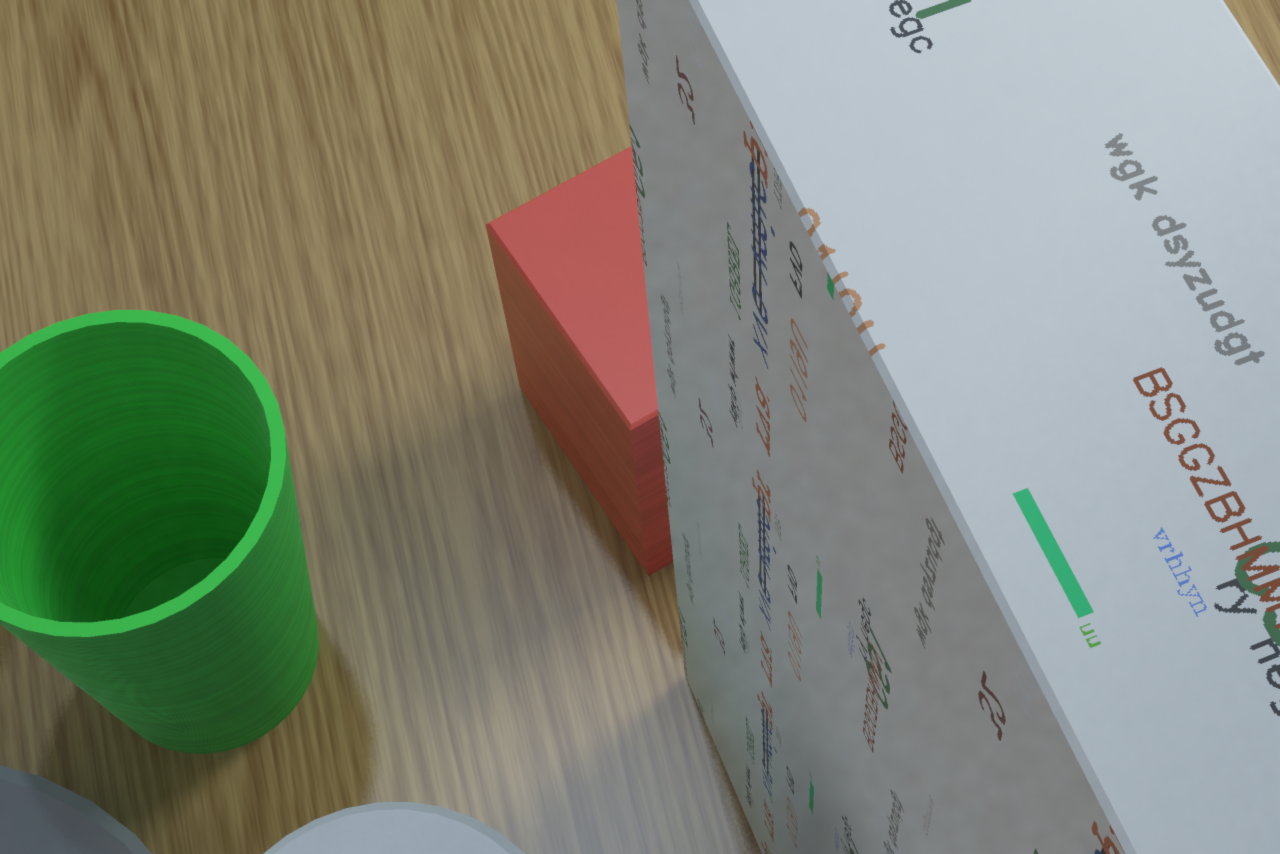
camera-to-surface at (x=30, y=346) distance: 18.6 inches
true distance the surface at (x=30, y=346) to the cup near (x=147, y=520): 2.9 inches
the surface at (x=881, y=349)–the surface at (x=239, y=596) distance: 9.5 inches
depth order the surface at (x=497, y=204) vs the surface at (x=592, y=198) - farther: the surface at (x=497, y=204)
